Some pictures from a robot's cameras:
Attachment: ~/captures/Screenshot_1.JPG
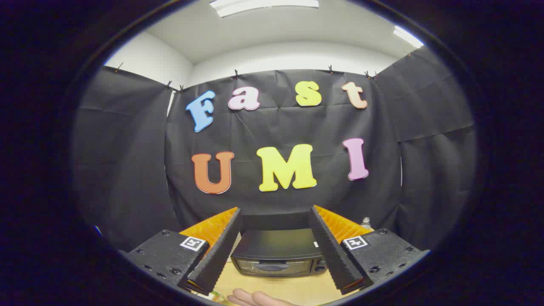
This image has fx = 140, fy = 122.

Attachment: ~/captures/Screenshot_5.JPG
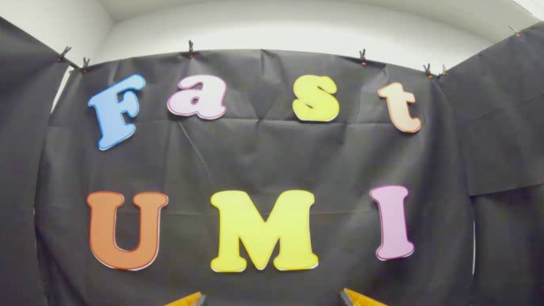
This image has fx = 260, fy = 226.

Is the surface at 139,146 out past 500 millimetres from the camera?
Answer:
Yes
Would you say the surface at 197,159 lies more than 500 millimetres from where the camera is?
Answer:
Yes
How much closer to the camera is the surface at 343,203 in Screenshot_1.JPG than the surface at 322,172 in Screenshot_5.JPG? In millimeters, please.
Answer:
155 millimetres
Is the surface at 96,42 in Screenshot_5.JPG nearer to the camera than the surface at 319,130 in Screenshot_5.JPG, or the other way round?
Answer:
The surface at 319,130 in Screenshot_5.JPG
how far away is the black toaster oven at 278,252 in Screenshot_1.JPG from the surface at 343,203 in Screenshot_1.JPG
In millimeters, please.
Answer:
~526 millimetres
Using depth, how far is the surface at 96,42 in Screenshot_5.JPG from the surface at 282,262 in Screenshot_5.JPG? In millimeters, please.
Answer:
~1811 millimetres
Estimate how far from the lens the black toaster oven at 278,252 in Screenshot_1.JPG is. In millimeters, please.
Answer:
~335 millimetres
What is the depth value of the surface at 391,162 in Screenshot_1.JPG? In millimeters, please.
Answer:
~710 millimetres
